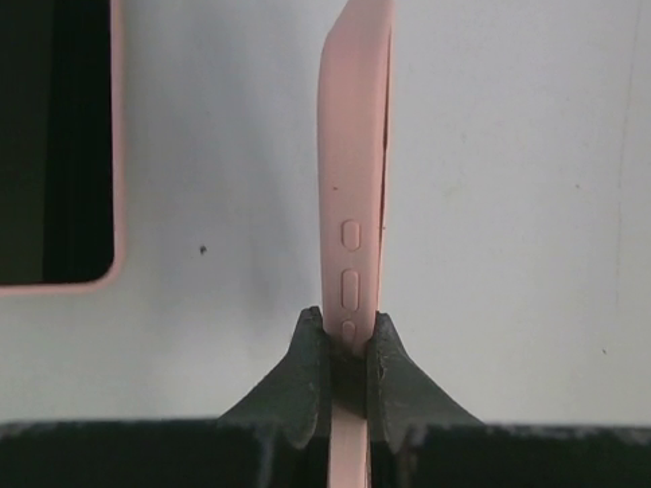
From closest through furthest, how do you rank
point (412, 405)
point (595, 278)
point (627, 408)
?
point (412, 405), point (595, 278), point (627, 408)

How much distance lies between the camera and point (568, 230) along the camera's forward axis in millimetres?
294

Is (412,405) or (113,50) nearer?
(412,405)

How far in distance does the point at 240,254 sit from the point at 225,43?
0.090 meters

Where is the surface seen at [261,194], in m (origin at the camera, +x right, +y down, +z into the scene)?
(-0.028, -0.022, 0.237)

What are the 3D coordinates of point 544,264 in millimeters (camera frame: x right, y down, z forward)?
(125, 11, 292)

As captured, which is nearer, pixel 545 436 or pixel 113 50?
pixel 545 436

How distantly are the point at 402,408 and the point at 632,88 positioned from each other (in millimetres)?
296

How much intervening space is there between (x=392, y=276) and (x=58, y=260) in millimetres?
147

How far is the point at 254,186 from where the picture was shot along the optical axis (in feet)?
0.772

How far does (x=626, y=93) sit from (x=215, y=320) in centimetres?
26.0

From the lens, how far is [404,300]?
26.7 cm

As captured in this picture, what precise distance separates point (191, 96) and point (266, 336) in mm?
111

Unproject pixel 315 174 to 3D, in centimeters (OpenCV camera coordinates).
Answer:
(-0.4, -3.2, 24.3)

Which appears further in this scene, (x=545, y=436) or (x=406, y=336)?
(x=406, y=336)

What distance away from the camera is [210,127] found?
0.740ft

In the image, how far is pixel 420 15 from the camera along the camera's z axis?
0.247 meters

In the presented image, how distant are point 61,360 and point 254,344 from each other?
8.0 cm

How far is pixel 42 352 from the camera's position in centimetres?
21.9

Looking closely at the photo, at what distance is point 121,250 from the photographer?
21.8 centimetres

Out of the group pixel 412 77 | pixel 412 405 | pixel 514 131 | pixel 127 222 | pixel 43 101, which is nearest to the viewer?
pixel 412 405

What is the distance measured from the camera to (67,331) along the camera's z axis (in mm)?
220

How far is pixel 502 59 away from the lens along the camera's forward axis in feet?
0.868
